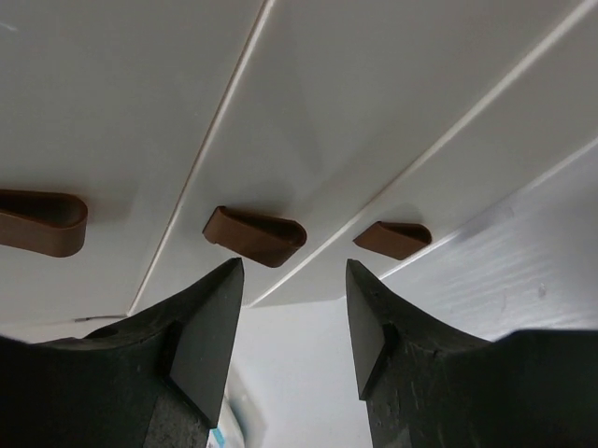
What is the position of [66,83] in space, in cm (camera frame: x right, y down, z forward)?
(-5.0, -2.9, 7.6)

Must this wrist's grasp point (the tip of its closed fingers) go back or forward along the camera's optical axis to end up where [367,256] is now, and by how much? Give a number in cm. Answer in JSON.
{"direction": "forward", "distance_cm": 6.0}

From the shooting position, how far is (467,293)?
19.9 centimetres

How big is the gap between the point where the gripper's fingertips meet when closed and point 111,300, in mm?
98

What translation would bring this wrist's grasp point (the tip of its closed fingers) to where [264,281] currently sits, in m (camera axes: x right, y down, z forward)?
(-0.018, 0.014, 0.055)

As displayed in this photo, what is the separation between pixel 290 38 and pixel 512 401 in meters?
0.076

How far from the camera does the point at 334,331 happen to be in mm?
297

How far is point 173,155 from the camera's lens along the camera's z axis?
0.102 m

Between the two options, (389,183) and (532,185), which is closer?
(389,183)

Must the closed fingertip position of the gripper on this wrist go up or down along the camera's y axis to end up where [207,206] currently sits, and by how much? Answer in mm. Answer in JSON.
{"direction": "up", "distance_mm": 24}

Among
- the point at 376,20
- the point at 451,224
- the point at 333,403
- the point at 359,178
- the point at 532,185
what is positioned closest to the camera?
the point at 376,20

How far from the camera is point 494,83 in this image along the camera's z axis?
0.348 ft

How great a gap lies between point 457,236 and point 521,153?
7.0 centimetres

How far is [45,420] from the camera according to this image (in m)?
0.043

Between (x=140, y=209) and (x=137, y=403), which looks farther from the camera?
(x=140, y=209)

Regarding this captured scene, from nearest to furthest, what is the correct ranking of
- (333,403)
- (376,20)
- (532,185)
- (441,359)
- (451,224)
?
(441,359)
(376,20)
(532,185)
(451,224)
(333,403)

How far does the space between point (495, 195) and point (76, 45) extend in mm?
175

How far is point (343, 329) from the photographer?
287 mm

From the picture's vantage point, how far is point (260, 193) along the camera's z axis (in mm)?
129

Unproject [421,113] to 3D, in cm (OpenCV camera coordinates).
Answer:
(3.5, -3.3, 11.1)

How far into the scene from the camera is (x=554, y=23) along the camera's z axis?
9.2 cm

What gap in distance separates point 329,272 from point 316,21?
15.8 cm

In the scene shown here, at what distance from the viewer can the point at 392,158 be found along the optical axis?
5.04 inches

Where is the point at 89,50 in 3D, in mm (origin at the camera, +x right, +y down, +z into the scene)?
(-43, -33, 71)

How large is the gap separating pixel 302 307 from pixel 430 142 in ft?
0.796

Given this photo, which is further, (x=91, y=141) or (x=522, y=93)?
(x=522, y=93)
